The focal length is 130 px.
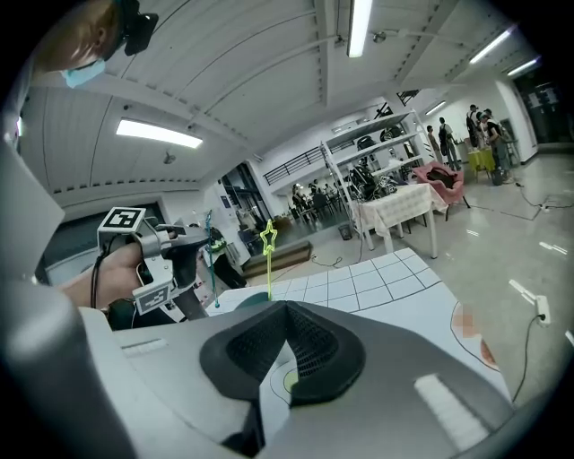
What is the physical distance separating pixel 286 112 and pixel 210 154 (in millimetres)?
1830

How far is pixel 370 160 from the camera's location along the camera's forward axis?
238.6cm

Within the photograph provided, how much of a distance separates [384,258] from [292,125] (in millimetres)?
3180

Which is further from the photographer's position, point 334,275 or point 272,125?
point 272,125

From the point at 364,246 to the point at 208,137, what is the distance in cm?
330.0

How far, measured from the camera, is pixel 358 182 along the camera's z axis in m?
1.347

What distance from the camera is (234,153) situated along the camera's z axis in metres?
2.854

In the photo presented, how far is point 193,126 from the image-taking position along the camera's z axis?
60.85 inches

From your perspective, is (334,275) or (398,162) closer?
(334,275)

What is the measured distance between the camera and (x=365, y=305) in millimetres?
233

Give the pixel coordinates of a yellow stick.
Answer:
(268, 268)

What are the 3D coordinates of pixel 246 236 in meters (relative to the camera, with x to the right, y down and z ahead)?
(-1.131, 0.083, 3.714)

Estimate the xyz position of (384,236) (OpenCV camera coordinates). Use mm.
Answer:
(833, 25, 1010)

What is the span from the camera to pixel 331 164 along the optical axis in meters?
2.341

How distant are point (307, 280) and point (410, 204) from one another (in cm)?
115.6

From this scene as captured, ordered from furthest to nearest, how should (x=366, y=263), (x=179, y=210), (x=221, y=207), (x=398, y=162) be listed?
1. (x=221, y=207)
2. (x=179, y=210)
3. (x=398, y=162)
4. (x=366, y=263)

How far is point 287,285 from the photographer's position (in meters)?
0.454

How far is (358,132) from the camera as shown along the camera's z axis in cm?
190.2
